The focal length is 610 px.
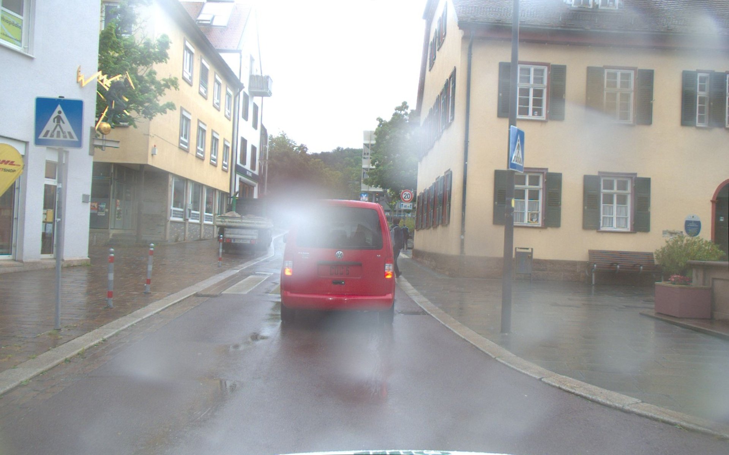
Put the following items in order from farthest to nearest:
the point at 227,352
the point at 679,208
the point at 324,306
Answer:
the point at 679,208
the point at 324,306
the point at 227,352

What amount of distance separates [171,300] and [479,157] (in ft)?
34.5

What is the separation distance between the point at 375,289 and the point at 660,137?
13.4 meters

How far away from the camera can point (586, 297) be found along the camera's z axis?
704 inches

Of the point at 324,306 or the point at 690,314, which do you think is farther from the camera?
the point at 690,314

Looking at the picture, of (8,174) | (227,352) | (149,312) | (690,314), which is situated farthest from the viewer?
(8,174)

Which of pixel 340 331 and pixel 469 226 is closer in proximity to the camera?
pixel 340 331

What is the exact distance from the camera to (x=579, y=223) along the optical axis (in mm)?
18151

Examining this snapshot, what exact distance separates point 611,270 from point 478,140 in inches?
207

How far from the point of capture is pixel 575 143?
718 inches

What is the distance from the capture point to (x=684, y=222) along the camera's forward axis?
18230 millimetres

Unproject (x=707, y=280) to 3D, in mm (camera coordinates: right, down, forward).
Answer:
(5788, 933, 10533)

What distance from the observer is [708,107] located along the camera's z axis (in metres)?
18.5

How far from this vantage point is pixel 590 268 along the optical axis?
17.8 metres

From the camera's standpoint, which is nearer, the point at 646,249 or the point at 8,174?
the point at 8,174

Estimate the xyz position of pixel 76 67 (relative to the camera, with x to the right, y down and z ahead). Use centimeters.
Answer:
(-742, -377, 1551)

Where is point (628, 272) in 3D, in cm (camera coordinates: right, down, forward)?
(759, 137, 1803)

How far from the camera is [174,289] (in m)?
11.9

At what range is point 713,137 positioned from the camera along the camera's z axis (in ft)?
60.2

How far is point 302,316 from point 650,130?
14107 millimetres

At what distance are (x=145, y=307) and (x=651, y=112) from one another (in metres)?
15.3

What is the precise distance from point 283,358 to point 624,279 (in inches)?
512

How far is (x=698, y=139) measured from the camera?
60.1 ft
